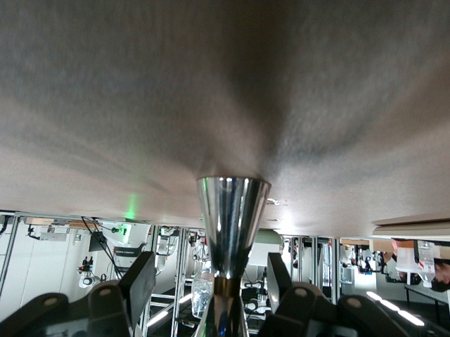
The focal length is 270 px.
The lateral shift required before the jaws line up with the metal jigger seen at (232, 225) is 1.3 cm to the right.
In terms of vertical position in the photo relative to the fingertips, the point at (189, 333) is further down.
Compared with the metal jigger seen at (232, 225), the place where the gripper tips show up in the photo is lower.
